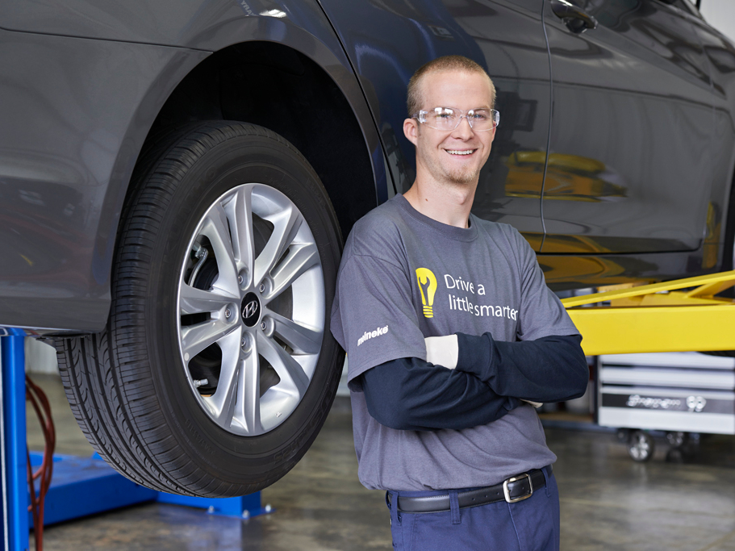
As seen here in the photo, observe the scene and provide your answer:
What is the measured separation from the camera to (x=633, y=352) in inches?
83.3

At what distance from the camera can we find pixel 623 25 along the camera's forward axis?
222 cm

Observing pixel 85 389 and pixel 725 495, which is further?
pixel 725 495

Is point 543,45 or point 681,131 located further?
point 681,131

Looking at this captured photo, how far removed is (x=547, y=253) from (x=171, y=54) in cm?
116

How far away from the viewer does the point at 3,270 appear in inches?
40.5

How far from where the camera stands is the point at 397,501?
5.35ft

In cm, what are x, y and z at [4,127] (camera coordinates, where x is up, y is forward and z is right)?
(19, 101, -46)

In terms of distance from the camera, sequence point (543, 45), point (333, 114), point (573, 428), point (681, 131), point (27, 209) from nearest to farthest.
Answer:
1. point (27, 209)
2. point (333, 114)
3. point (543, 45)
4. point (681, 131)
5. point (573, 428)

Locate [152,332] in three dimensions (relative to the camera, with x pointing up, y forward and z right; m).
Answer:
(-0.09, 1.20, -0.33)

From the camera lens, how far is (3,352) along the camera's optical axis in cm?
251

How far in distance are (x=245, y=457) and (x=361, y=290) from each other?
1.20 ft

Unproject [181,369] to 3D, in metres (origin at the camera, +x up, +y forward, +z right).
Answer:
(-0.15, 1.25, -0.30)

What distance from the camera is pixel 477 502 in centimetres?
158

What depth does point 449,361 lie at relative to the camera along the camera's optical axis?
4.89 ft

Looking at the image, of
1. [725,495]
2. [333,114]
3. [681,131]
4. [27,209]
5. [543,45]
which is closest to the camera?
[27,209]

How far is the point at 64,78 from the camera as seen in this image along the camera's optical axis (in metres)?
1.05

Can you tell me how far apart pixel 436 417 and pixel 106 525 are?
470cm

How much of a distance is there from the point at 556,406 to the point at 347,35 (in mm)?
8033

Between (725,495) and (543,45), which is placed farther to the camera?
(725,495)

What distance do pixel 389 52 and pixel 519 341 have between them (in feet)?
2.13

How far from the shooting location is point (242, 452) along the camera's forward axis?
1.35 meters

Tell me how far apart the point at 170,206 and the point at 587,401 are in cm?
831
